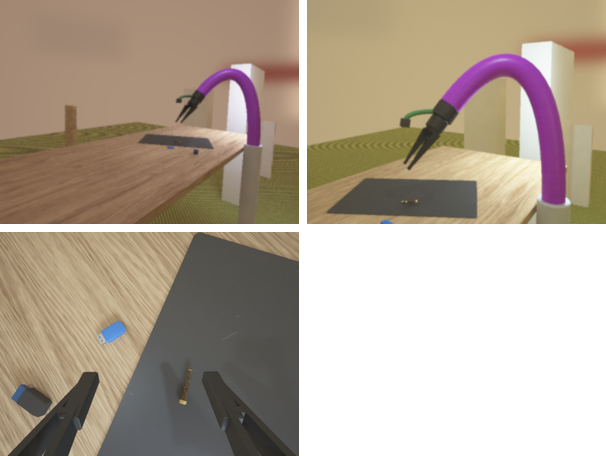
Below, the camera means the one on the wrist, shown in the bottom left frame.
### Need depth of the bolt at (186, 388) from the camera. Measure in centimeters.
Approx. 21.2 centimeters.

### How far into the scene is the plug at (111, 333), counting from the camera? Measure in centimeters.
Approx. 23.4 centimeters.

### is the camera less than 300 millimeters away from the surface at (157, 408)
Yes.

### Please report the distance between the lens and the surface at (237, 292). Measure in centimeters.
Approx. 23.6 centimeters.

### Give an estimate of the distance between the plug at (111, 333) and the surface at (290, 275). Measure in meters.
Approx. 0.254 meters.

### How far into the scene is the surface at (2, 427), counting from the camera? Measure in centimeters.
Approx. 23.0 centimeters.

